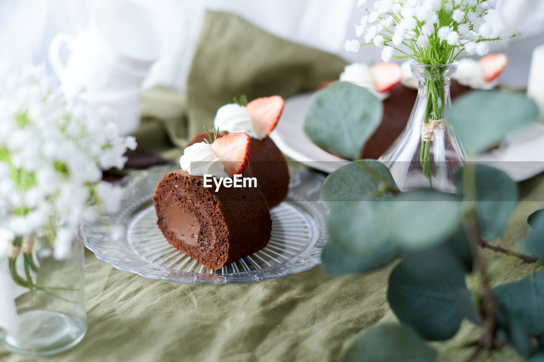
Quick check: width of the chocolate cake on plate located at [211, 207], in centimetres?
Approximately 8.3 centimetres.

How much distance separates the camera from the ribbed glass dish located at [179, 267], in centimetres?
Approximately 57.5 centimetres.

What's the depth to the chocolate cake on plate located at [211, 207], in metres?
Approximately 0.564 metres.

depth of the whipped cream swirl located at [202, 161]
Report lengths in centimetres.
Approximately 55.8 centimetres.

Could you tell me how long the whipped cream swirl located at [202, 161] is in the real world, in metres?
Approximately 0.036 metres.

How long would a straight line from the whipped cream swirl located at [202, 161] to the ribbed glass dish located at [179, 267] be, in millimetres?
Approximately 85 millimetres.

